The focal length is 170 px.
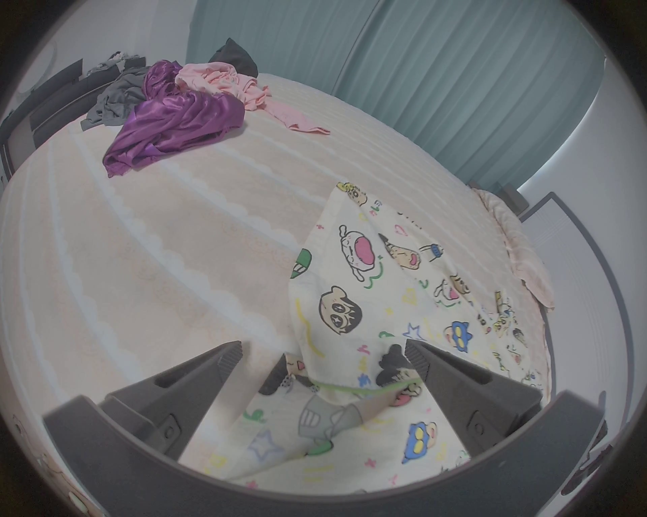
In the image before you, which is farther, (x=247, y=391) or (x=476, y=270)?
(x=476, y=270)

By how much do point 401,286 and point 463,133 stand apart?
1.422 m

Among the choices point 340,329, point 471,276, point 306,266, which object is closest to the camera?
point 340,329

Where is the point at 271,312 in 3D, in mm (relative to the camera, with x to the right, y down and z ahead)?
(-36, 39, 120)

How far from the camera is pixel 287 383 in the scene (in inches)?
3.80

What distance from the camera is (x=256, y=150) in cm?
22.0

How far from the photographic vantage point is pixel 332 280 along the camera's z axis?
0.143m

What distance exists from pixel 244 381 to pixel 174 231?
131 mm

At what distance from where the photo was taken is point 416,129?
94.8cm

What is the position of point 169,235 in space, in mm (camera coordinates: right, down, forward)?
(-128, -19, 118)

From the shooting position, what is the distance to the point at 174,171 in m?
0.152

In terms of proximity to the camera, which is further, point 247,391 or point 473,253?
point 473,253

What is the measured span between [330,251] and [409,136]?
1.346m

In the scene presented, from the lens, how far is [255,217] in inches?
6.29

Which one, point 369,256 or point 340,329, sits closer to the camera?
point 340,329

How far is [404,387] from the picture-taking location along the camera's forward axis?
11.1 cm

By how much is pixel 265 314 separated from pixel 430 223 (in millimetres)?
312

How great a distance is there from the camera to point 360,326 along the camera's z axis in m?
0.126

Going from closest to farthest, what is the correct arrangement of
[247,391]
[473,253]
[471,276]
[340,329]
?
[247,391], [340,329], [471,276], [473,253]

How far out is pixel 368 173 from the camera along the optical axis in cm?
29.6

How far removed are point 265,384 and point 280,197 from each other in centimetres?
17.5

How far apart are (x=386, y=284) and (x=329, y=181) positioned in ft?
0.532

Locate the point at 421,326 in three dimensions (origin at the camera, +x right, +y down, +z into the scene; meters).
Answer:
(0.095, 0.065, 0.147)
